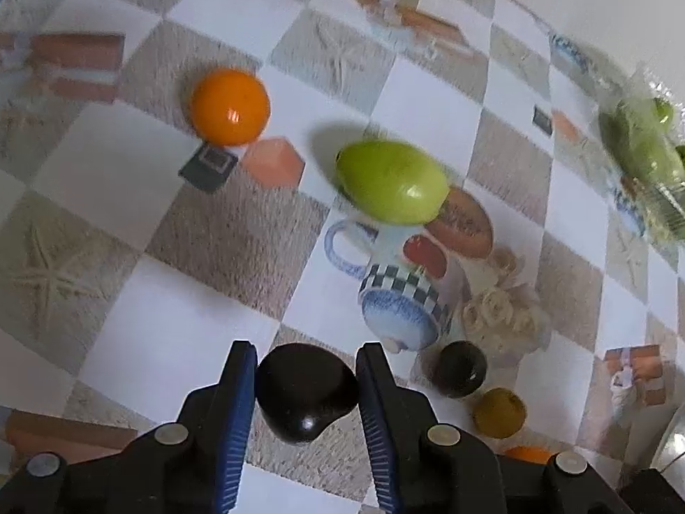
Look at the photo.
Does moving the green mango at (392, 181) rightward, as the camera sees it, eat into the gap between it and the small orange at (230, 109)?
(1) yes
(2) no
(2)
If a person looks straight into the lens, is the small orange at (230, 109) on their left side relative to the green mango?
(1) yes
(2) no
(2)
